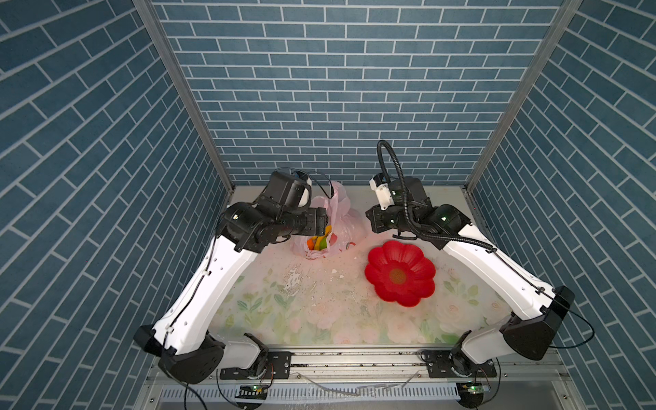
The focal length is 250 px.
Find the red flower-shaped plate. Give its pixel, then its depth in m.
(400, 273), 0.947 m
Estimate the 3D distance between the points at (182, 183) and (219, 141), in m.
0.277
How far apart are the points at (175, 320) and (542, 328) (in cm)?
56.9
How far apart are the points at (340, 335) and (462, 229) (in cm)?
54.7
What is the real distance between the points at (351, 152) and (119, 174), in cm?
79.0
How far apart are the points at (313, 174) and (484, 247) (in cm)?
88.1
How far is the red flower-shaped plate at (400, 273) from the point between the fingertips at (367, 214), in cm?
34.5
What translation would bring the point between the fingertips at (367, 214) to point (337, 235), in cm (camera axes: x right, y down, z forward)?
-8.9, 7.8, 15.5
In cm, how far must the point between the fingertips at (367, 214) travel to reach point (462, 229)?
29.8
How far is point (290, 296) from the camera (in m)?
0.889
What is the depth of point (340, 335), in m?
0.811
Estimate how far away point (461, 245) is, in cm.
46.4
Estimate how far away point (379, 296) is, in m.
0.840
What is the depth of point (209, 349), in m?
0.429
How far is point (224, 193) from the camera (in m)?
1.242
